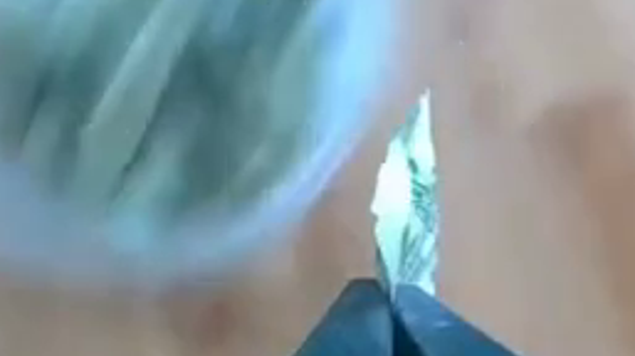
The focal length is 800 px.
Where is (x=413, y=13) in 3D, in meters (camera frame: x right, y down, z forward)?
(0.031, -0.053, 0.260)

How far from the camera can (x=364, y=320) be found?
9.3 cm

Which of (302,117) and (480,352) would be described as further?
(302,117)

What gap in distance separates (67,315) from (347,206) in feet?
0.282

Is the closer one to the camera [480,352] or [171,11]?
[480,352]

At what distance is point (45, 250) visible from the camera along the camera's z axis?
0.756ft

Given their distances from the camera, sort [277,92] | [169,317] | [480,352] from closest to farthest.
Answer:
1. [480,352]
2. [169,317]
3. [277,92]

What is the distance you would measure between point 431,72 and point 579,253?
7.1 cm

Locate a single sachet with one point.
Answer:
(403,258)

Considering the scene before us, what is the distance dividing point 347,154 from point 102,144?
74 mm

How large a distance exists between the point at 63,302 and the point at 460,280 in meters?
0.114

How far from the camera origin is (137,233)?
9.19 inches

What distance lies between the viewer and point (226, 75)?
0.250 metres

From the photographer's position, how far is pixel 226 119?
245mm

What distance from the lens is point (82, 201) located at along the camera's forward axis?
0.235 meters

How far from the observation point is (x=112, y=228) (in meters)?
0.233

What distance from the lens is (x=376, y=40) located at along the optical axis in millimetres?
256

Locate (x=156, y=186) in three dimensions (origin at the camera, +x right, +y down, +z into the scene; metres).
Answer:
(-0.048, 0.003, 0.238)
